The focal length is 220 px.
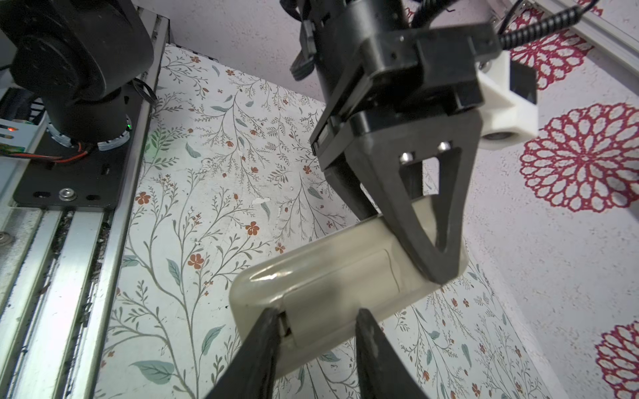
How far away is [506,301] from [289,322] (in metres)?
0.678

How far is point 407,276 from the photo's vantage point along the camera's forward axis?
11.5cm

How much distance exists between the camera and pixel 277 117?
1.527ft

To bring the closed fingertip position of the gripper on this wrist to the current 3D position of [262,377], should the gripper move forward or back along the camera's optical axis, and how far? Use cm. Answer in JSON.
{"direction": "back", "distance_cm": 2.3}

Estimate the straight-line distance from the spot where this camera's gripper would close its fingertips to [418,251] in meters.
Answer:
0.059

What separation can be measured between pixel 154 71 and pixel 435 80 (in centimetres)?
44.3

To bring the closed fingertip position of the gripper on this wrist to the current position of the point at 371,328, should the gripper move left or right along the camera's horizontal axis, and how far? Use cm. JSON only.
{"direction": "right", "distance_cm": 2.0}

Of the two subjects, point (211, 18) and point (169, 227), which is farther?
point (211, 18)

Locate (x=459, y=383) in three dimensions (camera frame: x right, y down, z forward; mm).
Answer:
(222, 278, 348)

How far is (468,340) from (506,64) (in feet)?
1.480

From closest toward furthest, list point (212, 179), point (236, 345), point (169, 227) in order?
point (236, 345), point (169, 227), point (212, 179)

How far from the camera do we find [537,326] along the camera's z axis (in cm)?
50.9

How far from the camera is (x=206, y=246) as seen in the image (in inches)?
10.42

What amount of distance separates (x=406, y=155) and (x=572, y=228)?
0.634 metres

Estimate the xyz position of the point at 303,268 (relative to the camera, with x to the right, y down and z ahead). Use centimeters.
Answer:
(-0.7, 3.2, 10.3)

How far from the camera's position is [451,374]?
13.73 inches

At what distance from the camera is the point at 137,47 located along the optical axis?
202 mm

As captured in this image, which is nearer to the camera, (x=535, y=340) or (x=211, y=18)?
(x=211, y=18)

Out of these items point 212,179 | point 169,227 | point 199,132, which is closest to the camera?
point 169,227

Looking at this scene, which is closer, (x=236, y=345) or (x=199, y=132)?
(x=236, y=345)

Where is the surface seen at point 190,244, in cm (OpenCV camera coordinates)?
(-14.6, 5.5, 25.7)

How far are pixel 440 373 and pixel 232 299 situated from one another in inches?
15.44

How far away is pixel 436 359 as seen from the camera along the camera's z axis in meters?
0.349

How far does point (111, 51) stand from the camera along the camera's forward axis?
183 millimetres

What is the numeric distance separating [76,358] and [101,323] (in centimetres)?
2.4

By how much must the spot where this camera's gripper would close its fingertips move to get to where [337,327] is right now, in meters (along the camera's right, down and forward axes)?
(0.010, 0.007, 0.009)

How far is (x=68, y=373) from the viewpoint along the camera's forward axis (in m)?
0.170
